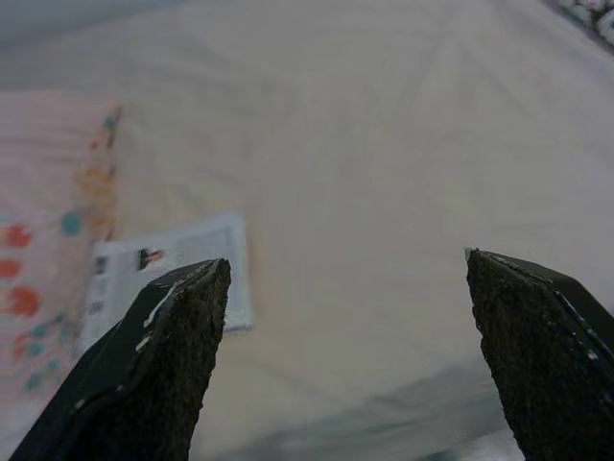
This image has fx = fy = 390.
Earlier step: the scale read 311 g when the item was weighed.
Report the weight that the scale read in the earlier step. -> The scale read 311 g.
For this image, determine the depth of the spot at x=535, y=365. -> 7.3 centimeters.
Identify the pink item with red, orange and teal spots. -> It looks like a piece of patterned fabric.
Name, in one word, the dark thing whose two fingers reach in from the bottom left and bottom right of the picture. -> Gripper
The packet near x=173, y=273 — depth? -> 9.0 centimeters.
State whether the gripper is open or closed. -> The gripper is open.
